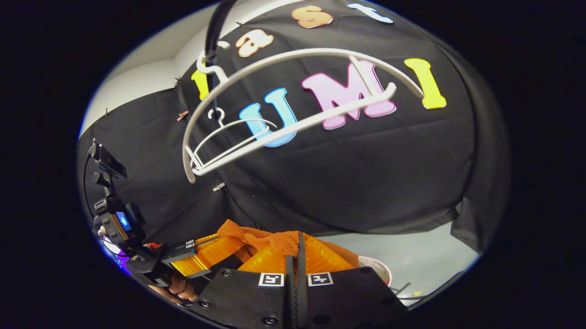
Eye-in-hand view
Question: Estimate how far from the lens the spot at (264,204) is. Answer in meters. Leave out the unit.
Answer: 1.074

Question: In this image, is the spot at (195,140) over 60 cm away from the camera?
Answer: Yes

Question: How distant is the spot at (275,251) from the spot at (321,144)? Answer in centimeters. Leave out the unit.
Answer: 66.1

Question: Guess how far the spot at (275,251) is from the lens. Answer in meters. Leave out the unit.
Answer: 0.100

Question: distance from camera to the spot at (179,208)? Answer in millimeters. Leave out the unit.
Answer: 941

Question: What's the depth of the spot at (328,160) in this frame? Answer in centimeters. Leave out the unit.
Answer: 74.0

